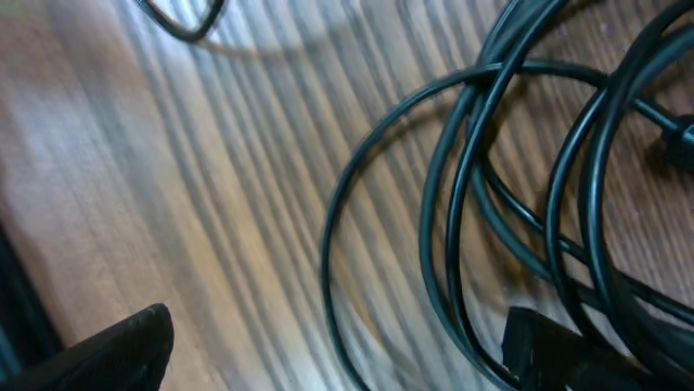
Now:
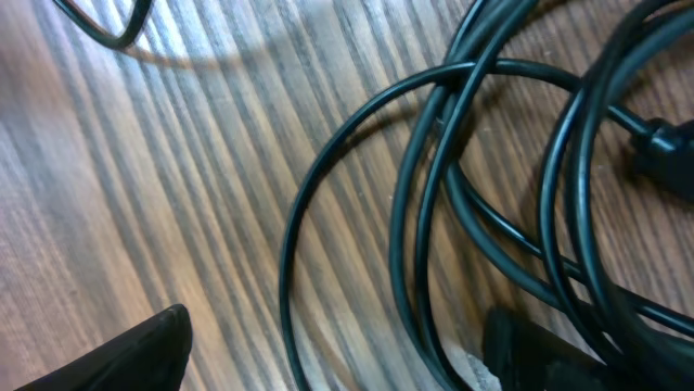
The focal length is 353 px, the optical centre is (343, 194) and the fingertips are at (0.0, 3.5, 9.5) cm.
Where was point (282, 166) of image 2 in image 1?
[340, 141]
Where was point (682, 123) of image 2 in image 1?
out of view
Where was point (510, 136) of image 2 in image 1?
[539, 127]
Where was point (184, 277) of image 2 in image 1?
[251, 242]
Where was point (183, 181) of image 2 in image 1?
[249, 155]
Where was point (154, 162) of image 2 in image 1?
[222, 137]
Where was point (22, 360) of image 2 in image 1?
[112, 310]
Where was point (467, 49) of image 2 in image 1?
[498, 51]
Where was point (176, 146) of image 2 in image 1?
[242, 123]
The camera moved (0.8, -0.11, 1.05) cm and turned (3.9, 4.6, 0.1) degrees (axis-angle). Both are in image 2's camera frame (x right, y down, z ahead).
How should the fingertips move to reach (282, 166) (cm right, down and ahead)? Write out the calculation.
In image 1: (340, 141)
Lens distortion: small
Without the rotation = (340, 141) rotated by (-3.9, -4.6, -0.1) degrees = (312, 165)
Disparity in x = 312 - 282 = 30 px
Pixels from centre = 312 - 343 = -31 px
Depth = (focal length · move right - pixels from centre · move ahead) / disparity = (353 · 0.8 - (-31) · 1.05) / 30 = (282.4 - (-32.55)) / 30 = 314.95 / 30 = 10.5 cm
Right of the camera = (x - centre x) · depth / focal length = (282 - 343) · 10.5 / 353 = -1.8 cm
Down from the camera = (y - centre y) · depth / focal length = (166 - 194) · 10.5 / 353 = -0.8 cm
From the fingertips = (right, down, depth) - fingertips = (-1.8, -0.8, 10.5) - (0.0, 3.5, 9.5) = (-1.8, -4.3, 1.0) cm
If I closed now, would that point be between the fingertips? no
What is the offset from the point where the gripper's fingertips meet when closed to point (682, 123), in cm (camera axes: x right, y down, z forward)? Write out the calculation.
In image 1: out of view, so can't triangulate
Estimated depth ≈ 7.8 cm
Right of the camera = (x - centre x) · depth / focal length = (682 - 343) · 7.8 / 353 = 7.5 cm
Down from the camera = (y - centre y) · depth / focal length = (123 - 194) · 7.8 / 353 = -1.6 cm
From the fingertips = (right, down, depth) - fingertips = (7.5, -1.6, 7.8) - (0.0, 3.5, 9.5) = (7.5, -5.1, -1.7) cm
If I closed now, would that point be between the fingertips? no
